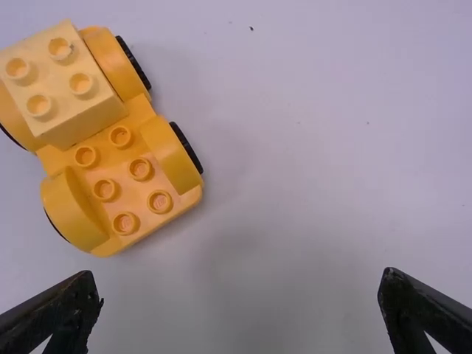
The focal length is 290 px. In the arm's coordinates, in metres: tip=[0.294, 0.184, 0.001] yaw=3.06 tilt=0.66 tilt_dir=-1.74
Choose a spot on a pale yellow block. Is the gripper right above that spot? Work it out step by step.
Pale yellow block: at (63, 84)
Going straight down, the gripper lands at: (234, 273)
Offset right in the image: about -0.064 m
Offset up in the image: about 0.071 m
Image right, in the arm's axes = (cos(yaw), sin(yaw)) = (cos(3.06), sin(3.06)) = (-0.997, 0.082)
Image up, in the arm's axes = (-sin(yaw), cos(yaw)) = (-0.082, -0.997)
Move = offset right * image right + offset up * image up = -0.064 * (-0.997, 0.082) + 0.071 * (-0.082, -0.997) = (0.058, -0.076) m
New position = tip + move = (0.294, 0.184) + (0.058, -0.076) = (0.352, 0.108) m
Length of the move = sqrt(0.058^2 + (-0.076)^2) = 0.096 m
Lined up (within 0.02 m)? 0.096 >= 0.02, so no
